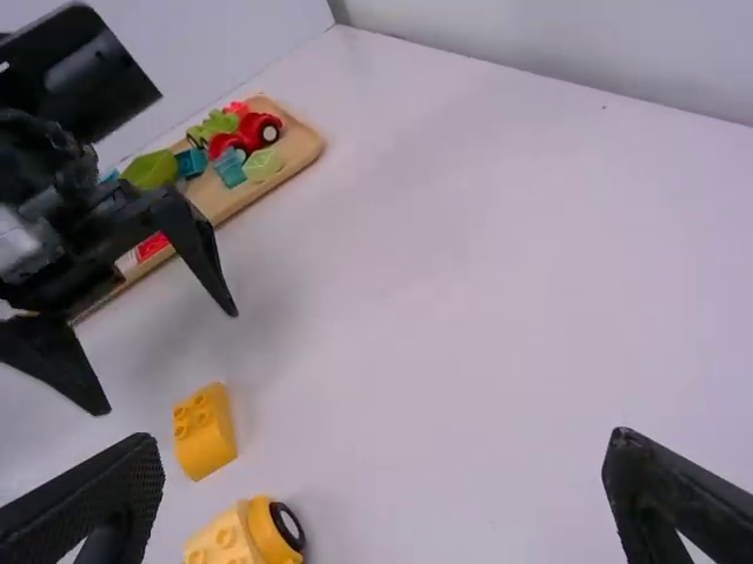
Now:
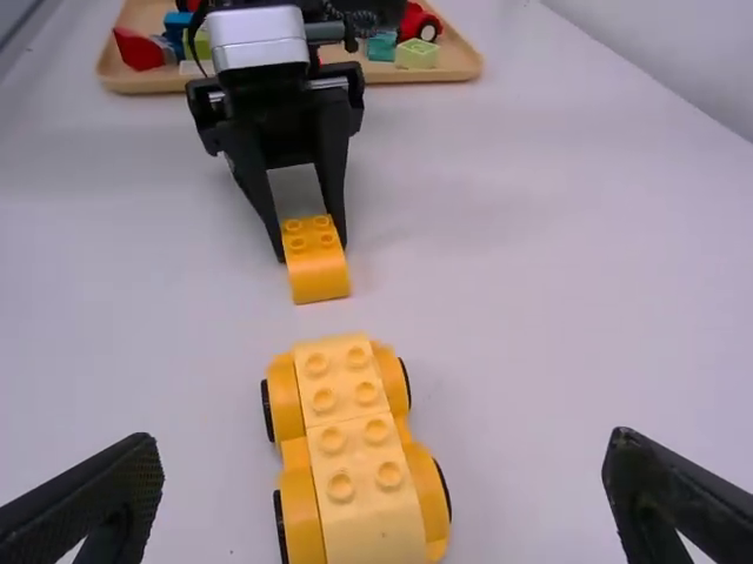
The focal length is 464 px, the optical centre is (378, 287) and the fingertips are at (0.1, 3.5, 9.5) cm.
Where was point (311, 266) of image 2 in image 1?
[194, 447]
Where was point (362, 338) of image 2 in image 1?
[229, 516]
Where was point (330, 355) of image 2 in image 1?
[204, 547]
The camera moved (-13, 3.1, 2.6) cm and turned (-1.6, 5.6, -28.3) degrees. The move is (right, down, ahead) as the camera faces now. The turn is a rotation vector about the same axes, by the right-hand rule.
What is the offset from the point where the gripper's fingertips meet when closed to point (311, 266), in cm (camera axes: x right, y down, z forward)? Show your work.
Match in image 1: (194, 447)
Lens distortion: small
Without the rotation = (194, 447) rotated by (1.6, -5.6, 28.3) degrees = (88, 319)
Shift in x = 88 - 311 = -223 px
Pixels from centre = 88 - 378 = -290 px
Depth = (focal length · move right - pixels from centre · move ahead) / shift = (464 · (-13) - (-290) · 2.6) / (-223) = (-6032 - (-754)) / (-223) = -5278 / (-223) = 23.7 cm
Right of the camera = (x - centre x) · depth / focal length = (311 - 378) · 23.7 / 464 = -3.4 cm
Down from the camera = (y - centre y) · depth / focal length = (266 - 287) · 23.7 / 464 = -1.1 cm
Offset = (right, down, depth) - fingertips = (-3.4, -1.1, 23.7) - (0.1, 3.5, 9.5) = (-3.5, -4.6, 14.2) cm
Between the fingers? no
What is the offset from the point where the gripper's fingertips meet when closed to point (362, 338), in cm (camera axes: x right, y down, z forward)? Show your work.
Match in image 1: (229, 516)
Lens distortion: small
Without the rotation = (229, 516) rotated by (1.6, -5.6, 28.3) degrees = (88, 399)
Shift in x = 88 - 362 = -274 px
Pixels from centre = 88 - 378 = -290 px
Depth = (focal length · move right - pixels from centre · move ahead) / shift = (464 · (-13) - (-290) · 2.6) / (-274) = (-6032 - (-754)) / (-274) = -5278 / (-274) = 19.3 cm
Right of the camera = (x - centre x) · depth / focal length = (362 - 378) · 19.3 / 464 = -0.7 cm
Down from the camera = (y - centre y) · depth / focal length = (338 - 287) · 19.3 / 464 = 2.1 cm
Offset = (right, down, depth) - fingertips = (-0.7, 2.1, 19.3) - (0.1, 3.5, 9.5) = (-0.8, -1.4, 9.8) cm
Between the fingers? no
